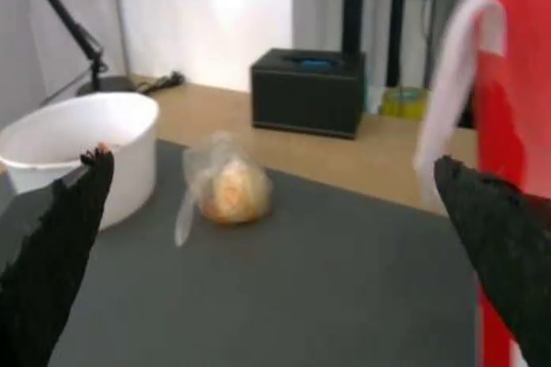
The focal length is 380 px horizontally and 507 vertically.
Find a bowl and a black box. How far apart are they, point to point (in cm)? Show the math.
Bowl: pixel (39, 148), depth ≈ 59.9 cm
Black box: pixel (304, 91), depth ≈ 70.4 cm
Difference in the image plane ≈ 43.9 cm
Depth difference = 70.4 − 59.9 = 10.5 cm
Distance = √(difference in the image plane² + depth difference²) = √(43.9² + 10.5²) = 45.1 cm
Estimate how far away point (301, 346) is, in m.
0.365
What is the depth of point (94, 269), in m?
0.467
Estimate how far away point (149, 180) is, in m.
0.568
